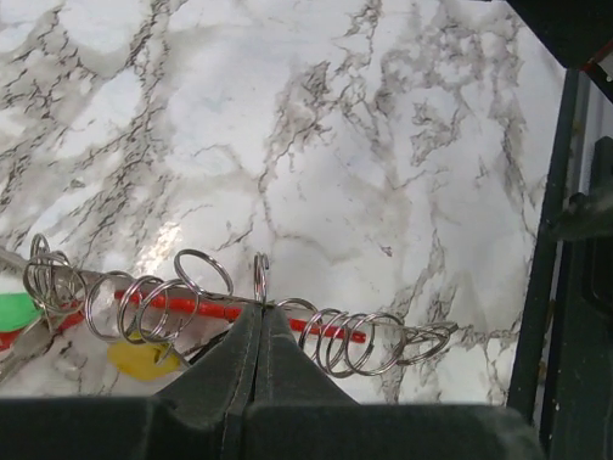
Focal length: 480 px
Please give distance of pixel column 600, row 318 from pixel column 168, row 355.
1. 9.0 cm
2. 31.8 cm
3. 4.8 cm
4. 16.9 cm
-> 2.
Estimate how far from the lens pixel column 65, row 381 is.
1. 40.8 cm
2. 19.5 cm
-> 2.
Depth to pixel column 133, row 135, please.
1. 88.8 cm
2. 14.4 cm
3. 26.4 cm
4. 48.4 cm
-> 3.
